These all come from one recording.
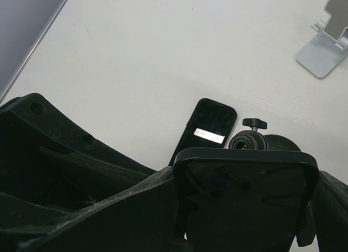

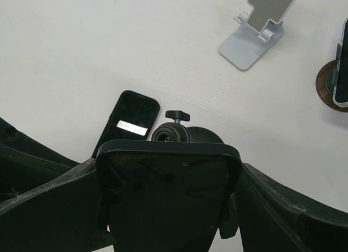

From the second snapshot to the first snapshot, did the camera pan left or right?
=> left
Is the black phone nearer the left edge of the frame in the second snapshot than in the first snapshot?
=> yes
